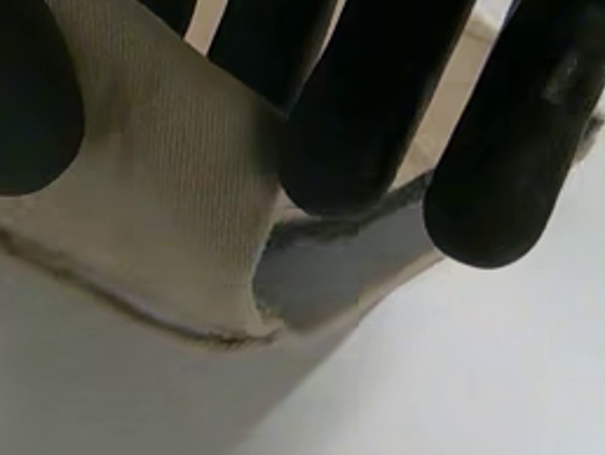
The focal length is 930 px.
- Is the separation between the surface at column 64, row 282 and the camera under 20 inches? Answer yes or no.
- yes
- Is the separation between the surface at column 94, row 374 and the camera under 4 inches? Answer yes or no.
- no
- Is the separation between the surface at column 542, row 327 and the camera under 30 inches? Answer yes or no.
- yes
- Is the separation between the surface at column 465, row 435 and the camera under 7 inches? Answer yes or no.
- no
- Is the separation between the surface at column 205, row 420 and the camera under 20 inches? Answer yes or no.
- yes
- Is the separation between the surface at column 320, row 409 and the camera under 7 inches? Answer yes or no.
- no
